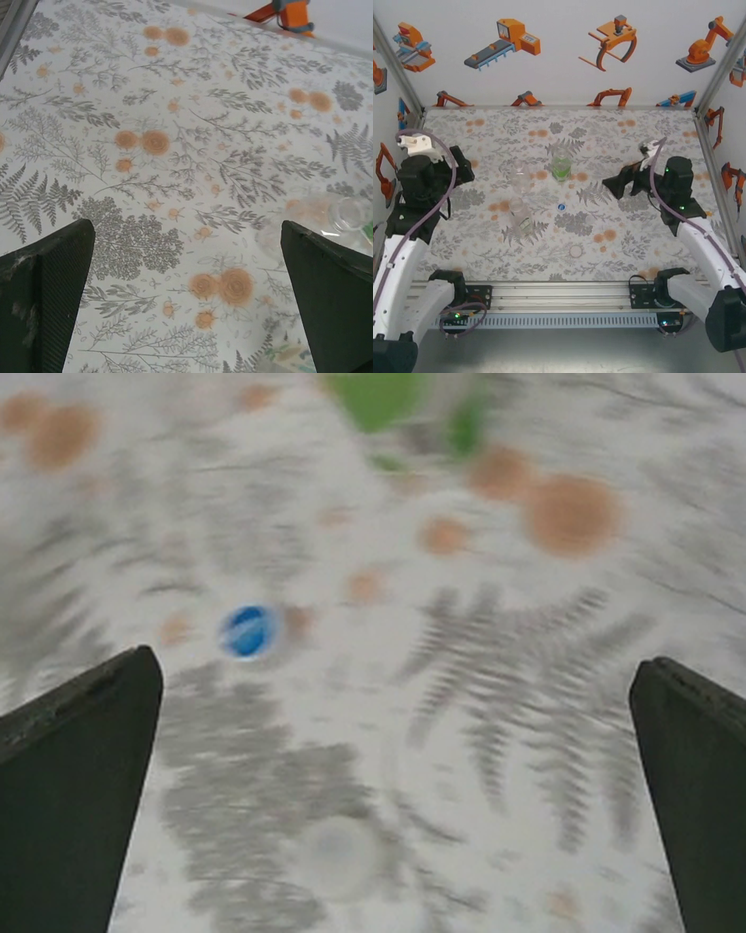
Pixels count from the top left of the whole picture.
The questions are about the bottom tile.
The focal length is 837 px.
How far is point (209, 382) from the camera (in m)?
0.459
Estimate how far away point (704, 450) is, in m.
0.361
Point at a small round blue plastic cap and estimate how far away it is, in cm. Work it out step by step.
Location: (249, 628)
Edge pixels: (251, 605), (251, 658)
Size in pixels = 658 - 605 = 53 px
Actual size: about 2.4 cm
Depth = focal length * actual size / size in pixels = 837 * 2.4 / 53 = 37.9 cm
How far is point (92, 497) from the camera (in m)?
0.446
